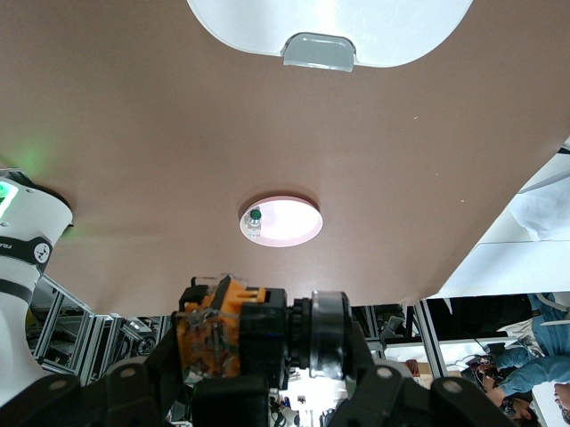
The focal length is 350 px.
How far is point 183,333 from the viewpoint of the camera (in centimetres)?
12.9

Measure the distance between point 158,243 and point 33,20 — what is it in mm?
512

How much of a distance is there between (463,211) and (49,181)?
85.5 centimetres

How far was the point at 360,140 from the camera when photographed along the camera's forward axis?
0.591 meters

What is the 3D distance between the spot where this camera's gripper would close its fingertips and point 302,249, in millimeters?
723

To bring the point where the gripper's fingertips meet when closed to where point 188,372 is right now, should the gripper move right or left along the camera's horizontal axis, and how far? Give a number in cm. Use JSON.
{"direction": "left", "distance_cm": 2.8}

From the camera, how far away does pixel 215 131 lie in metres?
0.560

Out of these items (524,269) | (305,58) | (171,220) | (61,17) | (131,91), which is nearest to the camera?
(305,58)

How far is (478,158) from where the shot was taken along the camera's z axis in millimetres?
641

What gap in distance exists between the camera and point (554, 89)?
523mm

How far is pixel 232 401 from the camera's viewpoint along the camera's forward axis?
0.104 metres

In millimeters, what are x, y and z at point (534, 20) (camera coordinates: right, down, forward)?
(315, -252, 438)

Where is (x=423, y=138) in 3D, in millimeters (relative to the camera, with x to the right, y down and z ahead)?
(234, -136, 593)

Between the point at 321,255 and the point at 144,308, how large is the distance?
2.136ft

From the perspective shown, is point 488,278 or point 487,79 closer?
point 487,79

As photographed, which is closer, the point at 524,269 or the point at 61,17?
the point at 61,17

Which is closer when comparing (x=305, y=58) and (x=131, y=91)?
(x=305, y=58)

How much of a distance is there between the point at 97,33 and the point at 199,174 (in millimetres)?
272

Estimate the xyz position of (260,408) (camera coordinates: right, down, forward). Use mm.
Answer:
(-8, 59, 106)

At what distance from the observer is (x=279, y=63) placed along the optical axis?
1.541ft

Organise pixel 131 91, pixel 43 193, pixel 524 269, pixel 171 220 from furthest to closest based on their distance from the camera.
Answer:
1. pixel 524 269
2. pixel 171 220
3. pixel 43 193
4. pixel 131 91

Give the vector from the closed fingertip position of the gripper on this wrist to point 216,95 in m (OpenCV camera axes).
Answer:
(-0.094, -0.241, 0.341)

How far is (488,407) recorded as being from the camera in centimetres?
9.4

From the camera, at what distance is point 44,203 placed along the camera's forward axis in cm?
64.0

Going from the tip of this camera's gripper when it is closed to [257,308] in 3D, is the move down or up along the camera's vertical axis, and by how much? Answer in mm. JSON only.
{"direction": "up", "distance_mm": 28}

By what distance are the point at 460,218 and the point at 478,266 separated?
13.01 inches

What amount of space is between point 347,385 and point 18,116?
618 millimetres
